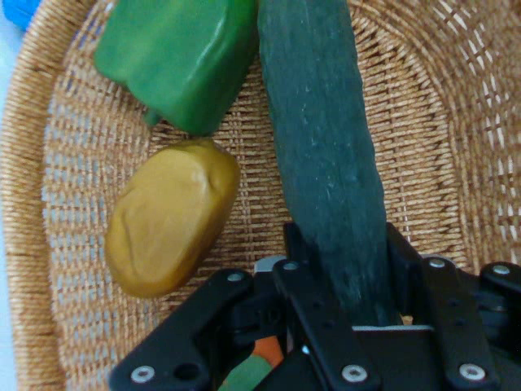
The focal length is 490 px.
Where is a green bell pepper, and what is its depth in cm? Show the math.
Position in the image: (175, 58)
Endpoints: (95, 67), (248, 67)
Apparent size = 248 - 95 = 153 px
Real size ≈ 7.6 cm
Distance from the camera = focal length × real size / apparent size = 490 × 7.6 / 153 = 24.3 cm
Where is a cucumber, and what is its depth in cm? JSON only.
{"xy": [326, 154], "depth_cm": 16.5}
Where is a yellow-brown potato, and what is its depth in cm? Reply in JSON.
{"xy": [170, 217], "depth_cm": 23.3}
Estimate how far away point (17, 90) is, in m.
0.24
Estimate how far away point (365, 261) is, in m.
0.16
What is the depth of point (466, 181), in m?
0.24
